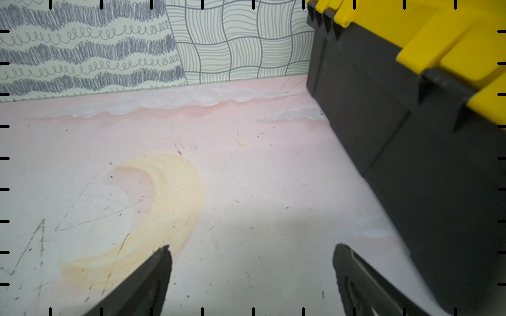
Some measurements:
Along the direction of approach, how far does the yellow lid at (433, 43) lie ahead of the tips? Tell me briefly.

Still 2.2 inches.

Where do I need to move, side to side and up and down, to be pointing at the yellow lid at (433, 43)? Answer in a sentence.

Slide 4.1 inches to the right and 3.8 inches up.

